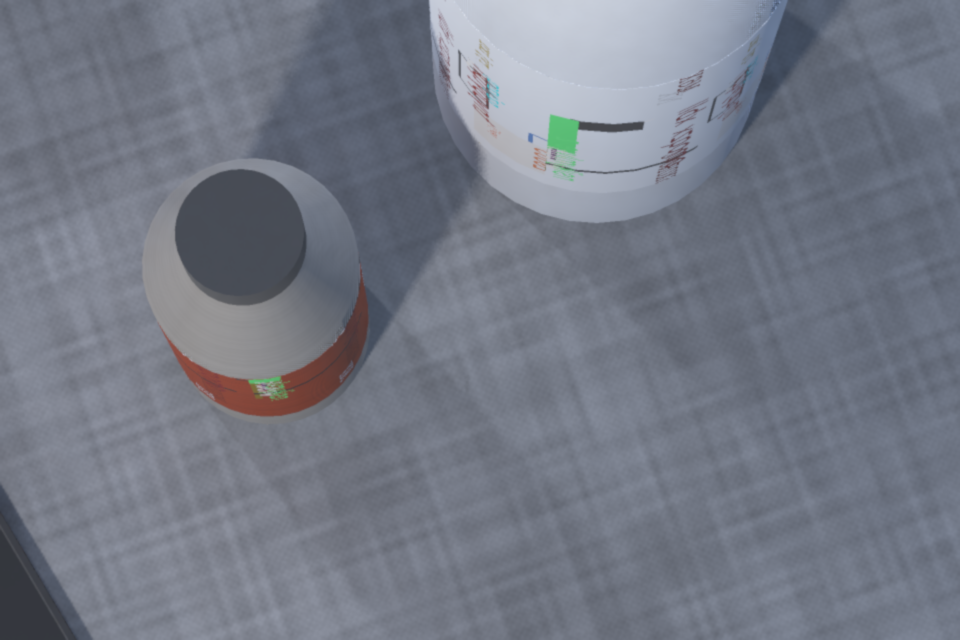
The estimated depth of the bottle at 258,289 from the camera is 82 cm.
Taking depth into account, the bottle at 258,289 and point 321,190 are 5 cm apart.
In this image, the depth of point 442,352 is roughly 95 cm.
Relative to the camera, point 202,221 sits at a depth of 82 cm.
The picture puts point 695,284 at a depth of 95 cm.
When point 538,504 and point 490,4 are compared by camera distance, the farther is point 538,504.
